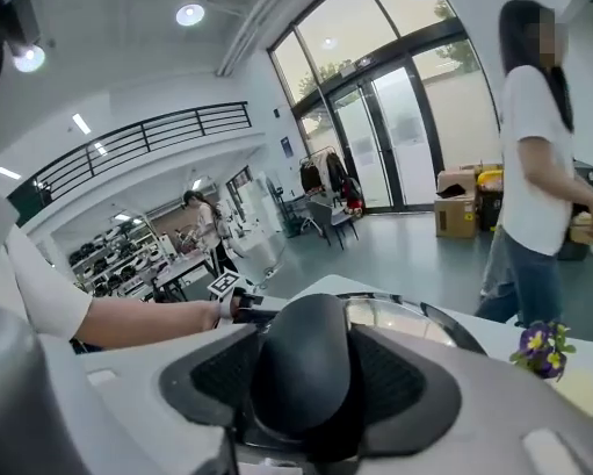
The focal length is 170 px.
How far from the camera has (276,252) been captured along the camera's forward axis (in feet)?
11.914

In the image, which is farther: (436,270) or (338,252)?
(338,252)

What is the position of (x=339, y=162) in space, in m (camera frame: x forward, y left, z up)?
(3.178, -0.819, 1.461)

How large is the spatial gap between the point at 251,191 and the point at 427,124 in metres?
4.578

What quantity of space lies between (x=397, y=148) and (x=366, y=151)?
0.601 m

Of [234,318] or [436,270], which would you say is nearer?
[234,318]

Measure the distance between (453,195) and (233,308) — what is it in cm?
256.5

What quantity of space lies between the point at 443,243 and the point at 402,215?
1.258 metres

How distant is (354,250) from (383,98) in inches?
100.43

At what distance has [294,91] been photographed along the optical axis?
3359 mm

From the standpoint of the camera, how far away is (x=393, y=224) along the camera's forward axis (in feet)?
8.897

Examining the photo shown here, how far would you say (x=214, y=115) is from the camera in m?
3.849

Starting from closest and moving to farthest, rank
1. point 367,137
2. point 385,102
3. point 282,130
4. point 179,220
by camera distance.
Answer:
point 385,102
point 367,137
point 282,130
point 179,220

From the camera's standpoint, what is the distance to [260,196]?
5.009m

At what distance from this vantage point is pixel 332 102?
2.921m

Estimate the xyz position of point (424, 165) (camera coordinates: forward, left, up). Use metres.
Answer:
(2.322, -2.040, 1.174)

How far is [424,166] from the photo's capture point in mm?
2329

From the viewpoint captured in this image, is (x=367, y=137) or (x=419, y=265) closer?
(x=419, y=265)

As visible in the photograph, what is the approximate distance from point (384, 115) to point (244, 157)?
175.96 inches

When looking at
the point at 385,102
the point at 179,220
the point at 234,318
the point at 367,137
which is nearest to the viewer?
the point at 234,318

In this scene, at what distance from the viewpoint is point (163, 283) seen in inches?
64.66

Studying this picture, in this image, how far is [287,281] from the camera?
2.441m

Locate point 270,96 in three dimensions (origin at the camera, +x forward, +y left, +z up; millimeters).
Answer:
(3558, 634, 3370)
